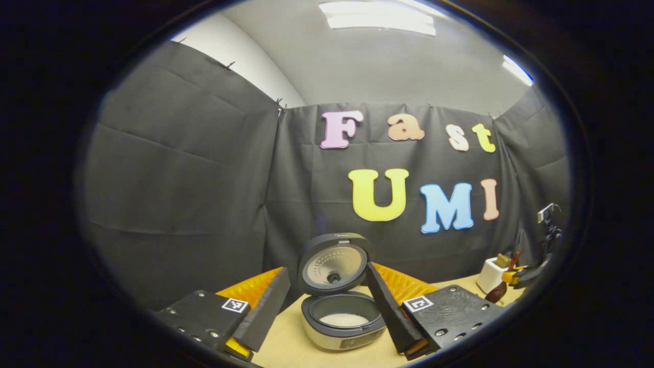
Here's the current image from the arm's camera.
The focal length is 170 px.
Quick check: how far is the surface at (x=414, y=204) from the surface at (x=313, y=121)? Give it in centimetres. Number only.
93.6
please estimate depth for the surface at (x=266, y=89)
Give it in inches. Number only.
62.7
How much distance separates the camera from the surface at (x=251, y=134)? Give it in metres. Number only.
0.935
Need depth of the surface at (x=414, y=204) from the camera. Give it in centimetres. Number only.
79.9
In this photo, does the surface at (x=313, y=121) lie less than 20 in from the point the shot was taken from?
no
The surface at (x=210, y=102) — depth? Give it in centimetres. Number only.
60.3
